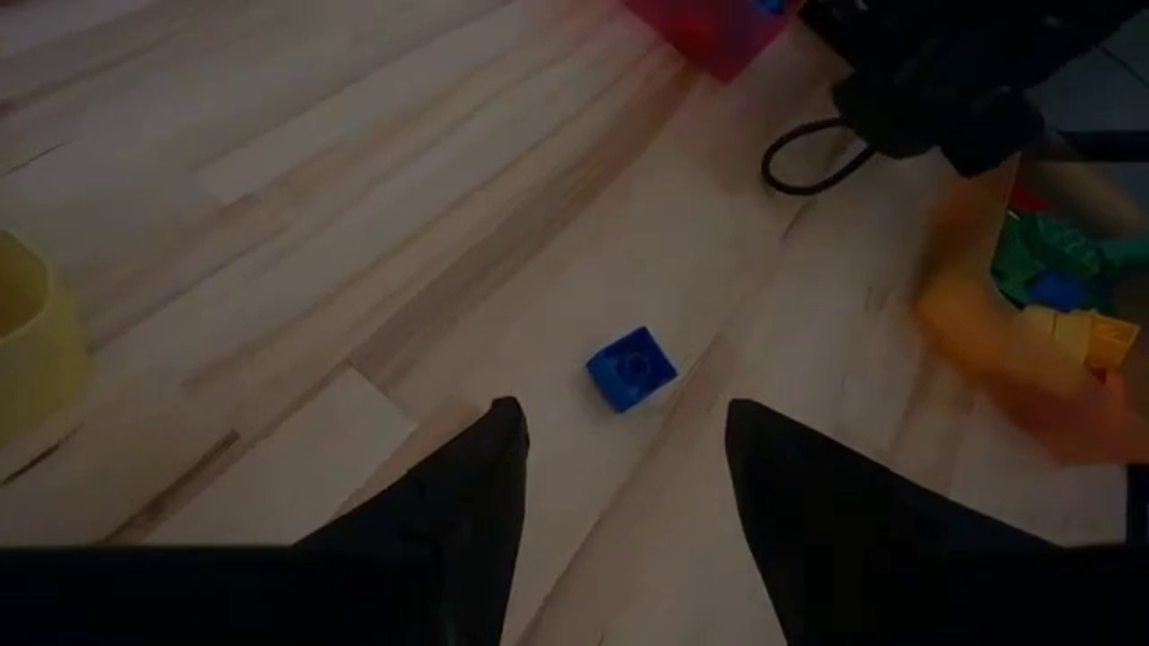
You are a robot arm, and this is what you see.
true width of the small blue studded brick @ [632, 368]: 3.7 centimetres.
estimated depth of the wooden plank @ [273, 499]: 23.1 centimetres.
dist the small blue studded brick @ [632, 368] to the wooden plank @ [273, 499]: 17.1 centimetres.
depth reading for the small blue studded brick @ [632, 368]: 29.9 centimetres.
